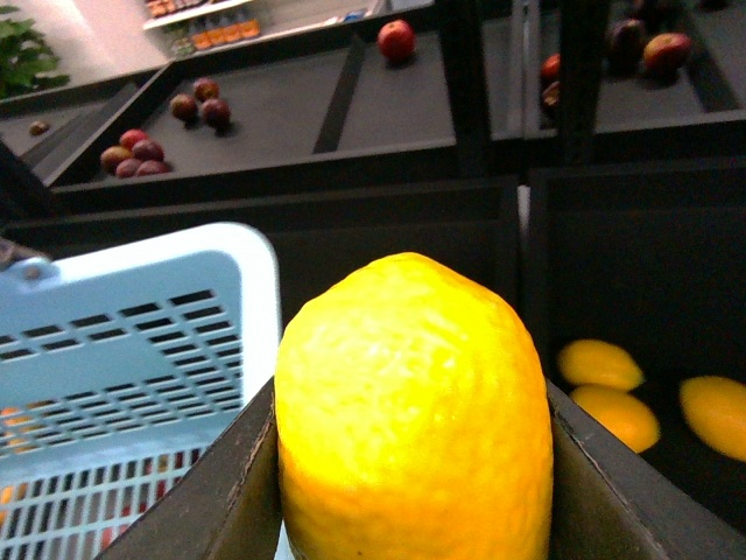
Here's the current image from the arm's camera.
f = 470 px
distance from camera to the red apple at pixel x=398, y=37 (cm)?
I'd estimate 114.9cm.
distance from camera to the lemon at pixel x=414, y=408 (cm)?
I'd estimate 6.8cm.
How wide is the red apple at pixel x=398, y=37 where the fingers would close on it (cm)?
I'd say 9.5cm.
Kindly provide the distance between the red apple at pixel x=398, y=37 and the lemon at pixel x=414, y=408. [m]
roughly 1.255m
